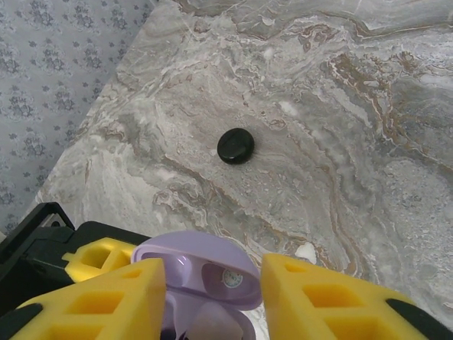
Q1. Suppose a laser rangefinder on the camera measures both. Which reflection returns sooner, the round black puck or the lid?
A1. the lid

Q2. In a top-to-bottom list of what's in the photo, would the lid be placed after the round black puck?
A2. yes

